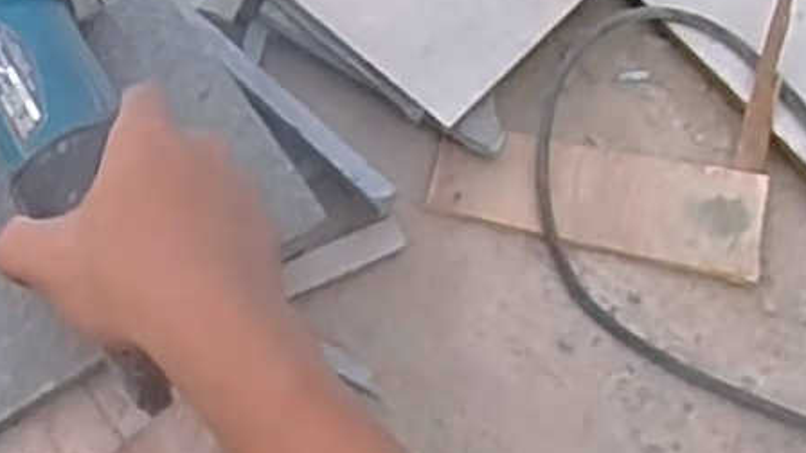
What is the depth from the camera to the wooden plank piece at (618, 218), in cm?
59.9
